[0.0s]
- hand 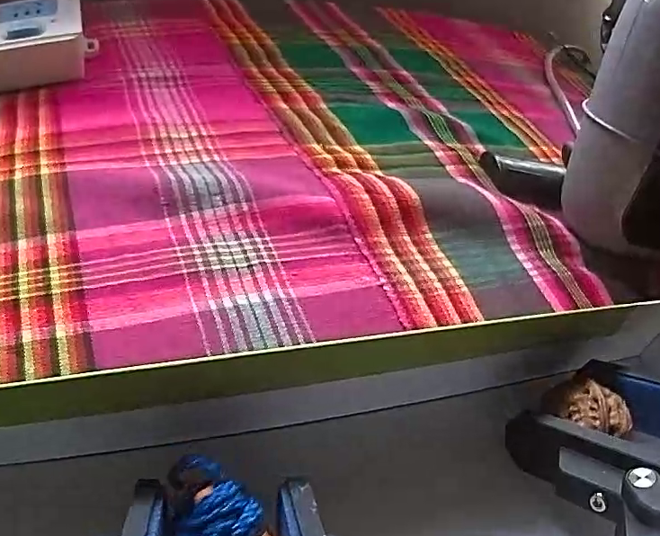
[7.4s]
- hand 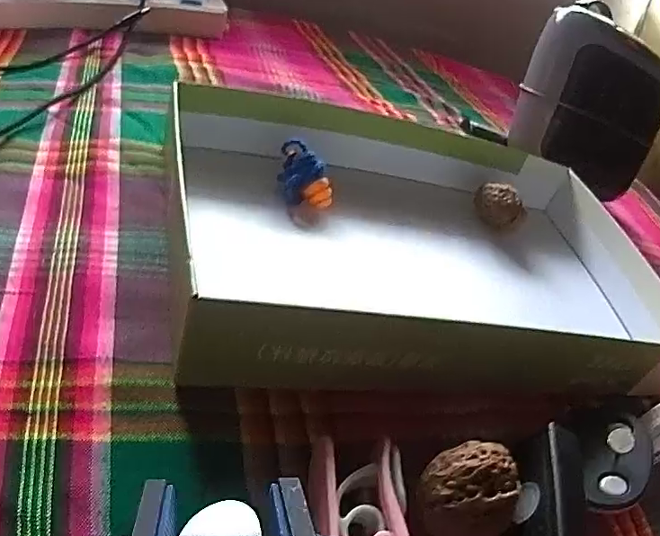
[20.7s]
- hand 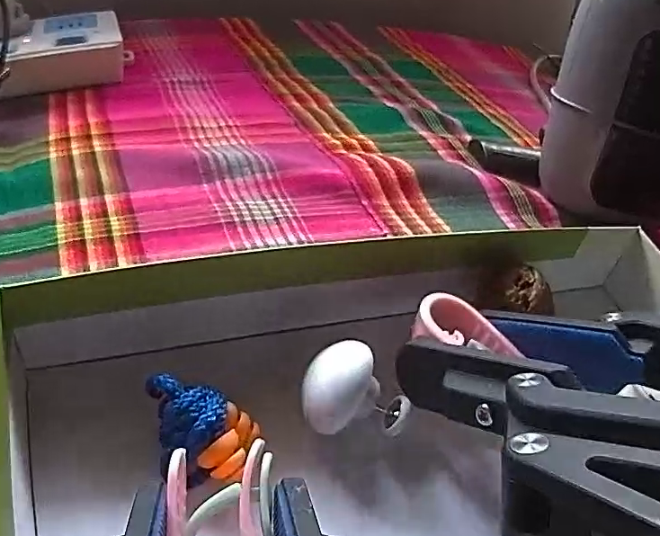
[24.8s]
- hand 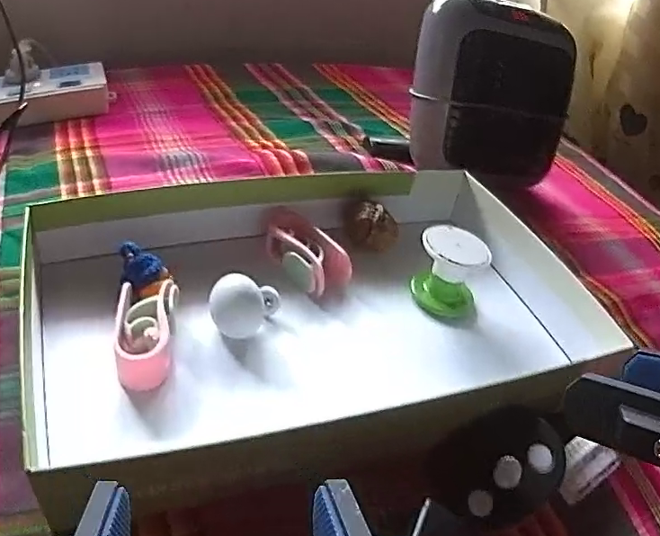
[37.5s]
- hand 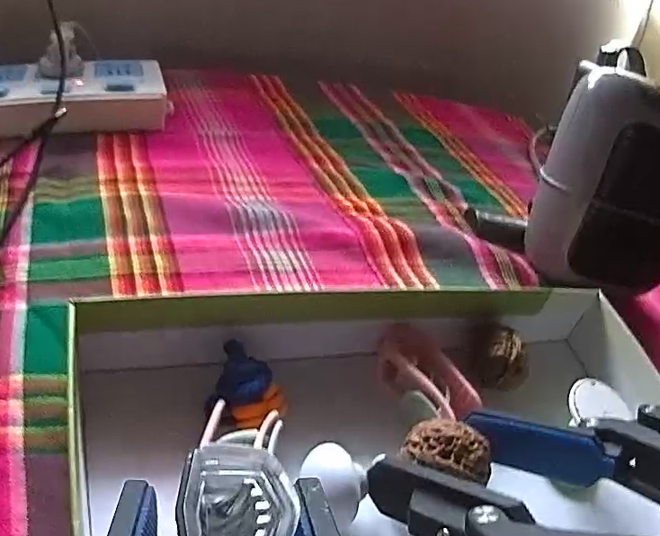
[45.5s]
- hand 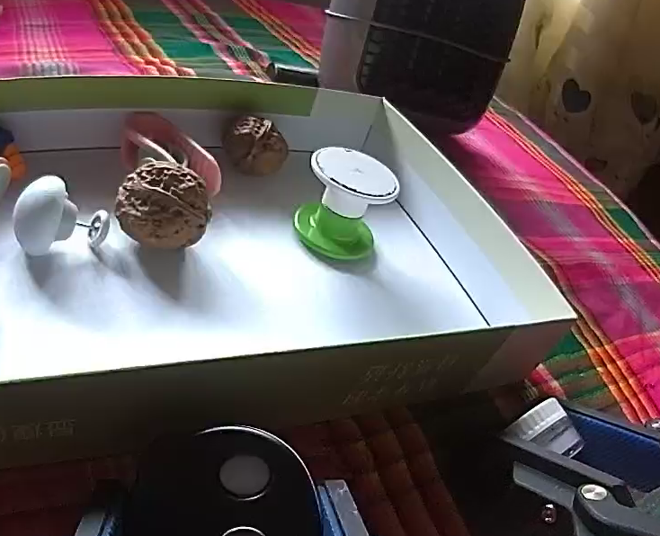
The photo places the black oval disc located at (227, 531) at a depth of 0.098 m.
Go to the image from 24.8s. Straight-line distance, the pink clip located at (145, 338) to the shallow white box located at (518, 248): 0.194 m.
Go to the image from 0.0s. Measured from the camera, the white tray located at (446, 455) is 0.146 m away.
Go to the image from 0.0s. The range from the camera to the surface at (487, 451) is 0.150 m.
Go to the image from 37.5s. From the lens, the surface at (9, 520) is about 0.131 m away.
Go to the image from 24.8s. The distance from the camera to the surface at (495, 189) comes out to 0.388 m.
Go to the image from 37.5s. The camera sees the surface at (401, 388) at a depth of 0.204 m.
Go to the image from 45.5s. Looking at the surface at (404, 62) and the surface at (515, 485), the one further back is the surface at (404, 62).
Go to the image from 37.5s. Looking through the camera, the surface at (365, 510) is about 0.169 m away.
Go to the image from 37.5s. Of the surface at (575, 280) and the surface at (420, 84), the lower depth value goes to the surface at (575, 280).
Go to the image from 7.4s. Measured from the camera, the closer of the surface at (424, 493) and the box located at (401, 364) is the surface at (424, 493).
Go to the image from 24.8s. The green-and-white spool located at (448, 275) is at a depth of 0.255 m.
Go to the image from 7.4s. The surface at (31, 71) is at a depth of 0.295 m.
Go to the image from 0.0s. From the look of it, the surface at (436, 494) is 0.137 m from the camera.
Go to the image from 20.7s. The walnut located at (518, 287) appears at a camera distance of 0.176 m.
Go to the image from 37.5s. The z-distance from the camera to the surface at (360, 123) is 0.428 m.
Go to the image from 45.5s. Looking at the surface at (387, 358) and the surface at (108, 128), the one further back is the surface at (108, 128).
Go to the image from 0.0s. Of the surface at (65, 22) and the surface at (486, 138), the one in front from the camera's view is the surface at (65, 22).
